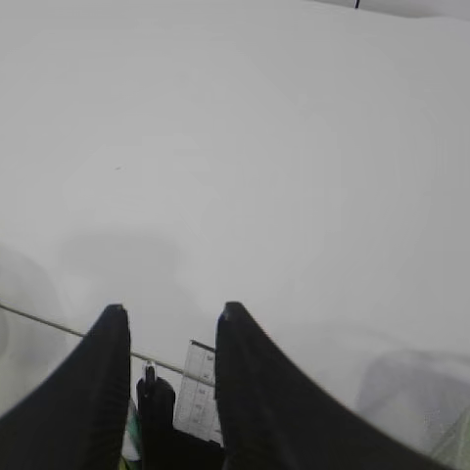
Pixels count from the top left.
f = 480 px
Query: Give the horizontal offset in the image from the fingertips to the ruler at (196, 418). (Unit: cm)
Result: The left/right displacement of the ruler at (196, 418) relative to the tool tip is 1.2 centimeters to the right.
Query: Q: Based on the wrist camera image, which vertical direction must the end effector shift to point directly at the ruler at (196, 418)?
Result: The gripper, to aim squarely at the ruler at (196, 418), must move in the image down.
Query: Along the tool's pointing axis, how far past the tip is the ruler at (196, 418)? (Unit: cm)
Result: In the gripper's forward direction, the gap from the tips to the ruler at (196, 418) measures 5.0 centimeters.
